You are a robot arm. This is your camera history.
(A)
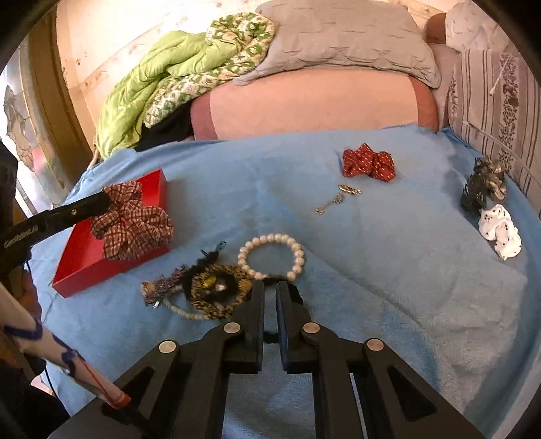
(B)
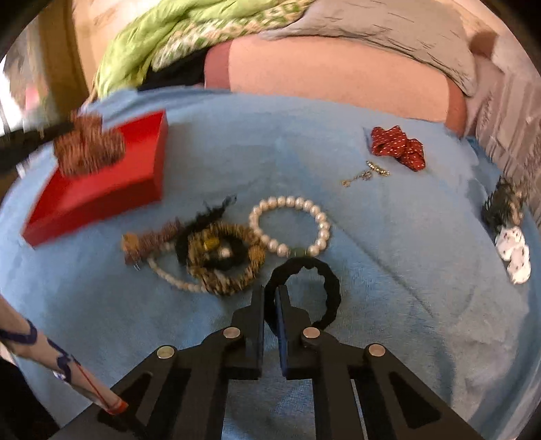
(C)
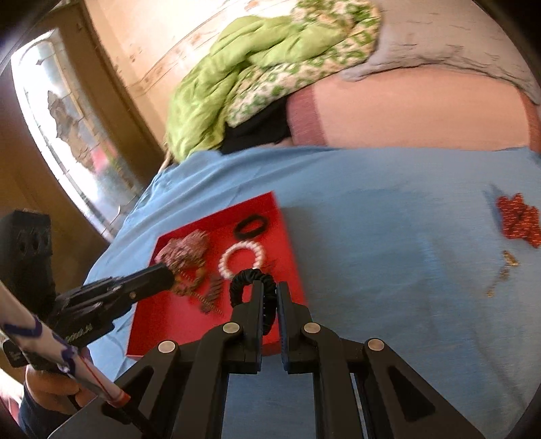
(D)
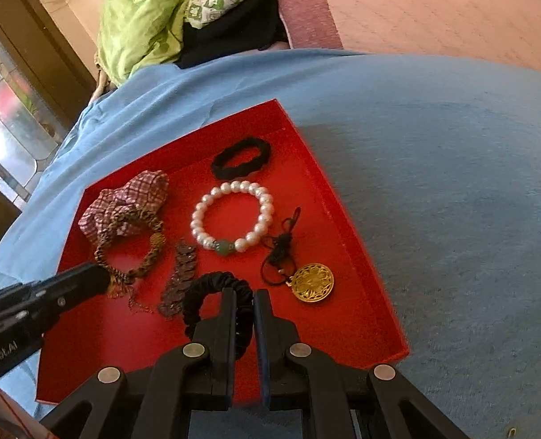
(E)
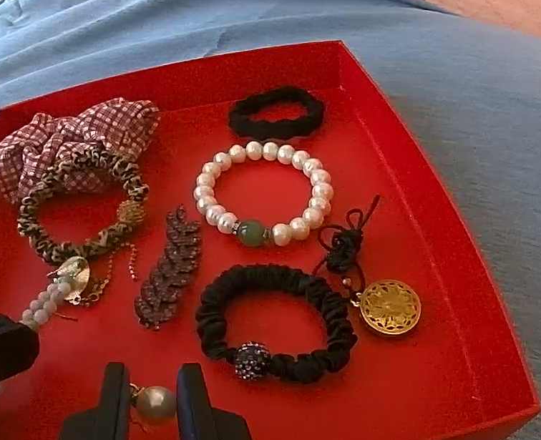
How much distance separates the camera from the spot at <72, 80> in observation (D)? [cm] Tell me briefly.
77.1 cm, roughly.

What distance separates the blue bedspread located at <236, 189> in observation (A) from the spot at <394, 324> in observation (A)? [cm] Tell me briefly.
Approximately 29.7 cm.

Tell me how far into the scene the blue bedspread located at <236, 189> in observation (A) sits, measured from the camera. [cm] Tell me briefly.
Somewhere near 34.0 cm.

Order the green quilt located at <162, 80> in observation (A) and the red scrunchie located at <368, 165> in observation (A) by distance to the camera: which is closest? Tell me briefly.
the red scrunchie

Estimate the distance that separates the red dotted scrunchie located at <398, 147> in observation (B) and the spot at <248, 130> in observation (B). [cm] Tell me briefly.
My estimate is 22.7 cm.

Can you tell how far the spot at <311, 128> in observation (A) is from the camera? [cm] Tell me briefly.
About 53.0 cm.

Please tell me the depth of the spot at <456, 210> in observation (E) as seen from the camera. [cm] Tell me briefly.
That's 15.8 cm.

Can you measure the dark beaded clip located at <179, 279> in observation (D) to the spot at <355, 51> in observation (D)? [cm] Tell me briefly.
Approximately 43.2 cm.

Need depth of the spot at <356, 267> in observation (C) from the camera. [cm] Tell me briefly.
22.0 cm or so.

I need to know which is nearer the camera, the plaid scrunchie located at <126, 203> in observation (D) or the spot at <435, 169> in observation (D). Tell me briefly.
Looks like the spot at <435, 169> in observation (D).

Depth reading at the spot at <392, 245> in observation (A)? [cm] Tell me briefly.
Roughly 20.1 cm from the viewpoint.

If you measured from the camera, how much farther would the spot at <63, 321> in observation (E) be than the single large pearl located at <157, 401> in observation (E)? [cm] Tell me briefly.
6.1 cm behind.

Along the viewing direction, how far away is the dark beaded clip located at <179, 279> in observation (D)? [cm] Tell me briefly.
Its depth is about 17.9 cm.

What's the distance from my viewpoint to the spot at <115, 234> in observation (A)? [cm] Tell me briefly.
The camera is 14.0 cm from the spot at <115, 234> in observation (A).

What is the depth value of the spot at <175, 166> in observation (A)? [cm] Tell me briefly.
Maybe 48.3 cm.

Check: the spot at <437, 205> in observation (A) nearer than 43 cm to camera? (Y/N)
Y

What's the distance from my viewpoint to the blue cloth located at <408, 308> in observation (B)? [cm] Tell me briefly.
Looks like 13.0 cm.

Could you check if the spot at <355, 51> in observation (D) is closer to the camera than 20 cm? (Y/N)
N

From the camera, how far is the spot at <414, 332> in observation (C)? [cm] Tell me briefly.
Estimated at 14.1 cm.

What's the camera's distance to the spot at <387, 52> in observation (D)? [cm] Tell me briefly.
Looks like 36.0 cm.

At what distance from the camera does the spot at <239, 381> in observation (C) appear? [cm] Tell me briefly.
Around 17.1 cm.

